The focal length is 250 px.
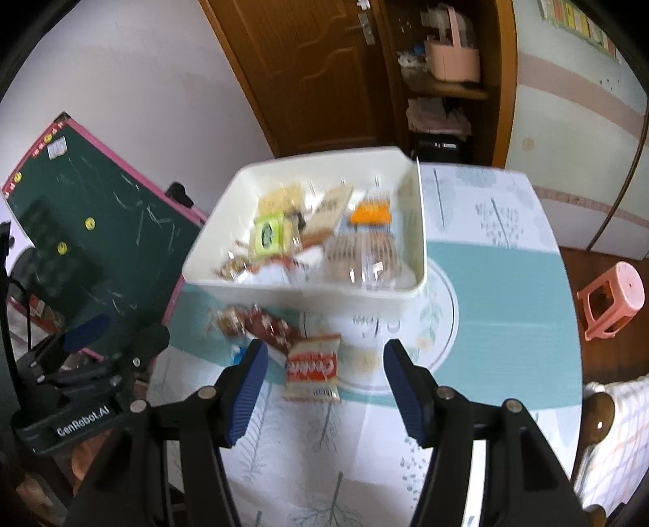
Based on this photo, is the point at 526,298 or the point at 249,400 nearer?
the point at 249,400

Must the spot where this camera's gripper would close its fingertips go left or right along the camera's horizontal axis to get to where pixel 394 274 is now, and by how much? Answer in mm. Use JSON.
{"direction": "right", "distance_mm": 64}

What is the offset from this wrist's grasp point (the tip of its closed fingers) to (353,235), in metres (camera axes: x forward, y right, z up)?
(0.140, 0.030, 0.084)

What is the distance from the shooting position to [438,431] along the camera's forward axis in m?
0.062

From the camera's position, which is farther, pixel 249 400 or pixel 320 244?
pixel 320 244

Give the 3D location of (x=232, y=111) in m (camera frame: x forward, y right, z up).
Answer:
(1.107, -0.527, 0.954)

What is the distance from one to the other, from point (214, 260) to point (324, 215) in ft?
0.610

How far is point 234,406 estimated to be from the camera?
0.073 metres

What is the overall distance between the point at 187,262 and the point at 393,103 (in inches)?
52.36

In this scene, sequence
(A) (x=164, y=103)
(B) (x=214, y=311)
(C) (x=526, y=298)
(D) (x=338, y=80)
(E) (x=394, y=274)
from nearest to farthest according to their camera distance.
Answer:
(E) (x=394, y=274)
(C) (x=526, y=298)
(B) (x=214, y=311)
(A) (x=164, y=103)
(D) (x=338, y=80)

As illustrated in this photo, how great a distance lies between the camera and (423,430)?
0.065 metres

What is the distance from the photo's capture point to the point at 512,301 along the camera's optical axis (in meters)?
0.252

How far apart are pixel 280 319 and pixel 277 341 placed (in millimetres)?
29

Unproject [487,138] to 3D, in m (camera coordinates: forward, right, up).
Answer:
(0.645, 0.583, 0.508)

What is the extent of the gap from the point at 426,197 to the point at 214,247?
1.169 feet

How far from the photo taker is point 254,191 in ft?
1.466

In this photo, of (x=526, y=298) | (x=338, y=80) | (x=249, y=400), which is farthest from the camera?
(x=338, y=80)

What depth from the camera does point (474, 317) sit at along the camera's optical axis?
0.856 feet

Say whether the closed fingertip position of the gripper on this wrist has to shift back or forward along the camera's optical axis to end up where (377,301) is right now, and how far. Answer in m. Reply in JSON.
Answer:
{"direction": "forward", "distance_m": 0.108}

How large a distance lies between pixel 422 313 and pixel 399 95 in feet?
4.225

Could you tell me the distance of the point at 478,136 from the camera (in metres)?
0.723

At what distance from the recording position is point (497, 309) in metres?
0.255

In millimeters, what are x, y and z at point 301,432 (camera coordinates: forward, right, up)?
(247, -27, -177)

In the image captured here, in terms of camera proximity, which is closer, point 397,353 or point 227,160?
point 397,353

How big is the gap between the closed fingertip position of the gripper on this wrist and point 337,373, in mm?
154

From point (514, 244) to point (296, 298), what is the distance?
32.3 cm

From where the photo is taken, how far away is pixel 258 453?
243mm
